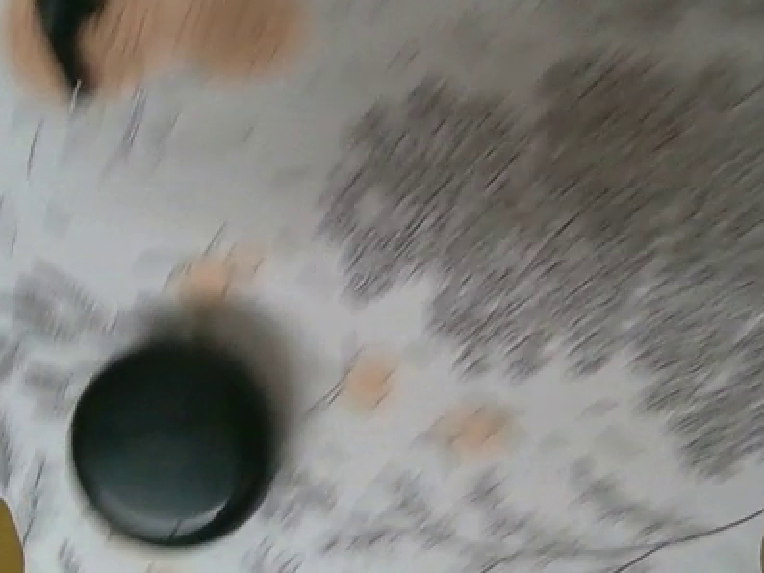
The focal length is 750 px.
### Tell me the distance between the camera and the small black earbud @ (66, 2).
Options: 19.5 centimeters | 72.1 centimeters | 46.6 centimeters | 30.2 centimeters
19.5 centimeters

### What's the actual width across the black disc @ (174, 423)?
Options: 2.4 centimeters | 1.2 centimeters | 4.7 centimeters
4.7 centimeters

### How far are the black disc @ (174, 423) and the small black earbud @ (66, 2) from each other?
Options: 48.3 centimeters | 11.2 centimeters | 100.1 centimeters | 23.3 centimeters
11.2 centimeters

